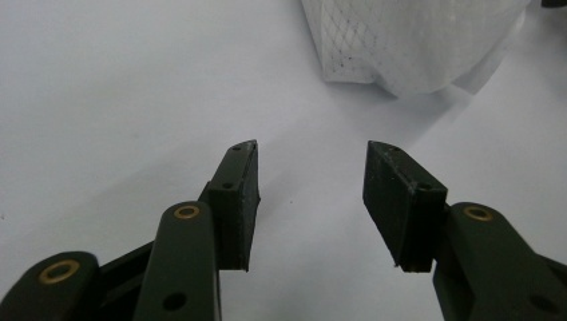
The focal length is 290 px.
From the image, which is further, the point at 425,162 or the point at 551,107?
the point at 551,107

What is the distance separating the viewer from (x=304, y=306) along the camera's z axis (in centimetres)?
12.7

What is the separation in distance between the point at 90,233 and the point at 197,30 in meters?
0.124

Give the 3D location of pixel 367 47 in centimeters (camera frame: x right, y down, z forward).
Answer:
(4.5, -6.1, 15.6)

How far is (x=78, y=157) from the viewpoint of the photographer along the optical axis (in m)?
0.130

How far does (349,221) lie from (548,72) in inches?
9.19

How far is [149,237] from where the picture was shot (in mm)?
124

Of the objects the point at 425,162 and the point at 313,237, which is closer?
the point at 313,237

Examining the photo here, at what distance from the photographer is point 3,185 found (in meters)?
0.119

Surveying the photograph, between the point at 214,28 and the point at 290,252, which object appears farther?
the point at 214,28

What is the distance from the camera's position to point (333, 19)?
15.8cm

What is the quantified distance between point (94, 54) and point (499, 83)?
0.273 m

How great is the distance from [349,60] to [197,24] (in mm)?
94

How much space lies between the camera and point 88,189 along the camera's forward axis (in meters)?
0.126

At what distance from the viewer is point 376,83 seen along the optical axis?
18.5 cm

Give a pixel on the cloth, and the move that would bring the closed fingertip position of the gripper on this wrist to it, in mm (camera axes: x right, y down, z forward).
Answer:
[401,40], offset (50, -62, 34)

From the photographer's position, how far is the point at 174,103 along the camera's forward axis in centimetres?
15.1

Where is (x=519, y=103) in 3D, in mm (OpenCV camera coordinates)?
(177, -43, 216)
